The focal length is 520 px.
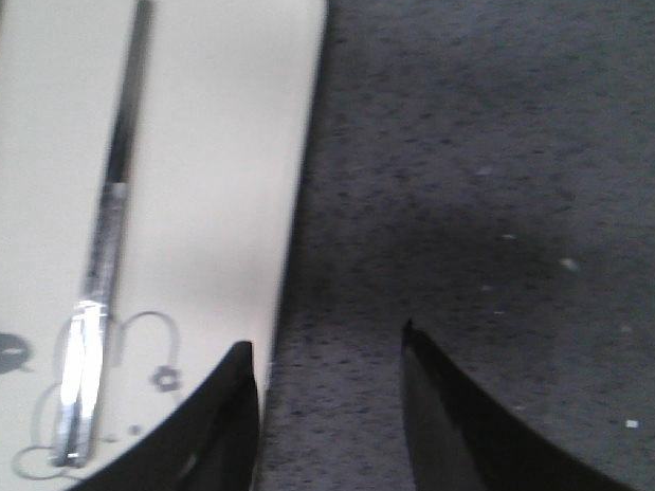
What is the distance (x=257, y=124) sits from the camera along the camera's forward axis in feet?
0.720

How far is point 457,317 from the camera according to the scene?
231 millimetres

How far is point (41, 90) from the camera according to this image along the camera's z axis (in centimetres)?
21.2

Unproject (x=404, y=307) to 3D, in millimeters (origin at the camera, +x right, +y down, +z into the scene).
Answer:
(34, 27, 228)

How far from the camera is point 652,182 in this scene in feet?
0.777

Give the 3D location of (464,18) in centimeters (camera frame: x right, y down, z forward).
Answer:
(6.0, -9.9, 22.8)

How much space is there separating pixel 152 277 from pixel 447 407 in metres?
0.164

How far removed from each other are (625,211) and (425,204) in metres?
0.090

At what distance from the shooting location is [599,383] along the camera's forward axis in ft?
0.777

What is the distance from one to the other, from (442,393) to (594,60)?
0.677 ft

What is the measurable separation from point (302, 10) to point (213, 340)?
143mm

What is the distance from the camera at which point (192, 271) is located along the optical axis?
21.9cm

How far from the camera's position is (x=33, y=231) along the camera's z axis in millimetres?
214

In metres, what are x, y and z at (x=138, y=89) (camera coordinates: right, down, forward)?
(-0.079, -0.065, 0.216)

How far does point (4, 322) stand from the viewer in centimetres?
21.4

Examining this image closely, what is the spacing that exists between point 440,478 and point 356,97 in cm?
17.2

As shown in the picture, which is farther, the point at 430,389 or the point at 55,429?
the point at 55,429

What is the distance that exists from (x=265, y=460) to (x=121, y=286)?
96 millimetres

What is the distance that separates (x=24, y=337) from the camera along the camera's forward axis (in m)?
0.215

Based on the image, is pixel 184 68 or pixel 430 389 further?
pixel 184 68

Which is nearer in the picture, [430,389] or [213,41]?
[430,389]
